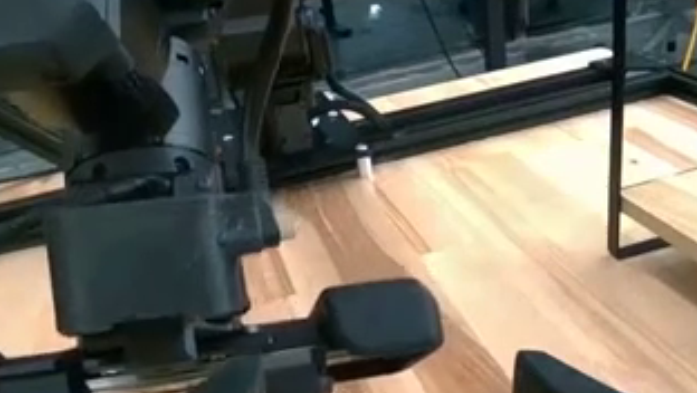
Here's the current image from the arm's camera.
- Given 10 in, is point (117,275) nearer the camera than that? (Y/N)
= Y.
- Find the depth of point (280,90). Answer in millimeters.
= 617
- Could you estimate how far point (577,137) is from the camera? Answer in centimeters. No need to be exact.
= 65
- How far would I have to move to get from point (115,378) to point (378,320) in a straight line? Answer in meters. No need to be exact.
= 0.09
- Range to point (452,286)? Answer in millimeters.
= 462
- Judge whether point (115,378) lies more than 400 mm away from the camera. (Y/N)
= N.
